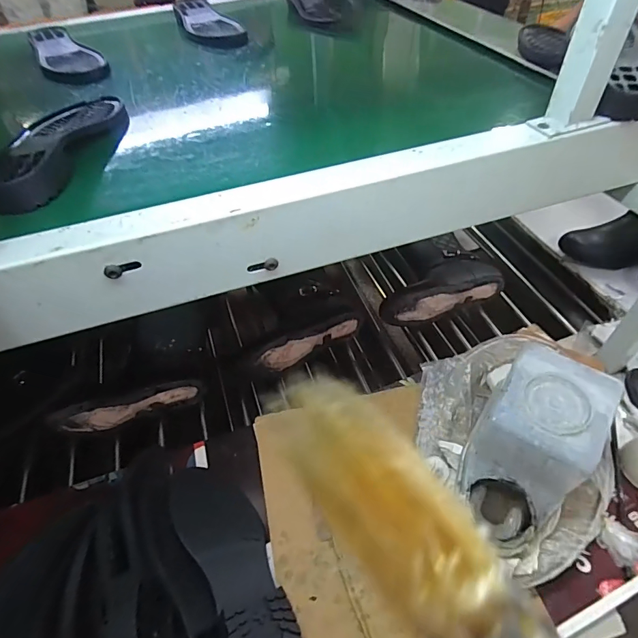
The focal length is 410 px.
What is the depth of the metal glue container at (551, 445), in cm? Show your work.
Edge pixels: (605, 374), (536, 523)
True span ≈ 17.6 cm
Span in the image = √((605 - 536)² + (523 - 374)²) = 164 px
Distance from the camera = focal length × true span / span in the image = 410 × 17.6 / 164 = 44.0 cm
